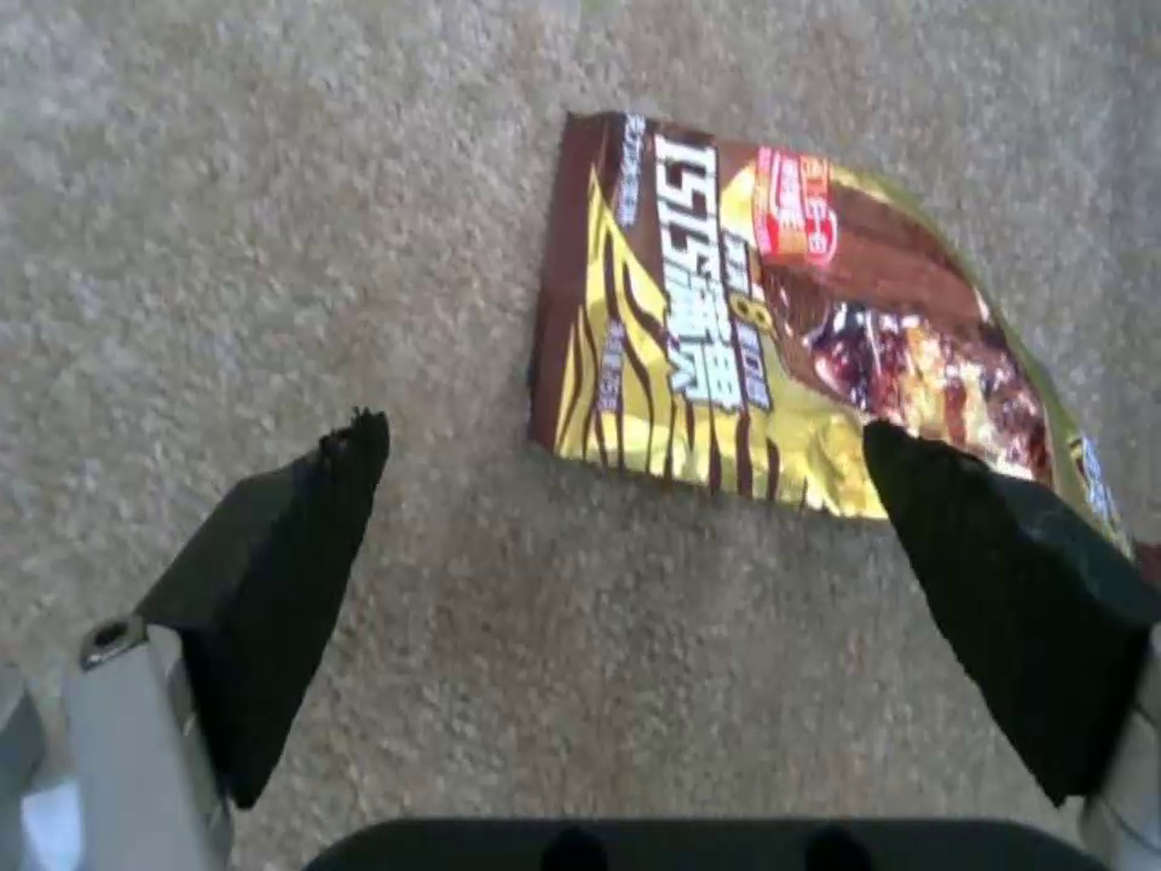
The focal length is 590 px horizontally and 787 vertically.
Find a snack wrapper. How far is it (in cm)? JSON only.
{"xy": [775, 364], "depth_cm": 14.8}
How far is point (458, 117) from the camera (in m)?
0.16
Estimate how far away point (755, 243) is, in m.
0.16
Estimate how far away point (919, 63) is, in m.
0.20
